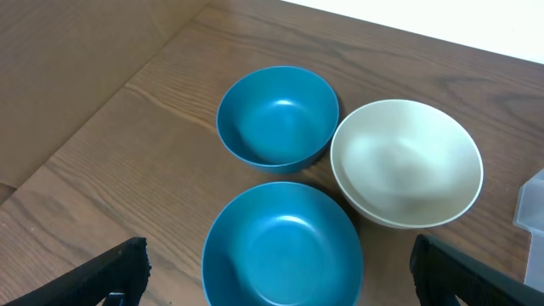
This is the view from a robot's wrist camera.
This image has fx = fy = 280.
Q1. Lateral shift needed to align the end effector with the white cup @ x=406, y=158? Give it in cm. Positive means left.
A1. -19

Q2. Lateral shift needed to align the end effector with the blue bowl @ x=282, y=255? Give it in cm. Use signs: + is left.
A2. -1

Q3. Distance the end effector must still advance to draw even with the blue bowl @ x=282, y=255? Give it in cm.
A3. 18

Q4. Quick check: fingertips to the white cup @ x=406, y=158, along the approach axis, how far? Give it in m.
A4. 0.28

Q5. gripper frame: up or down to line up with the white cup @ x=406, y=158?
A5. down

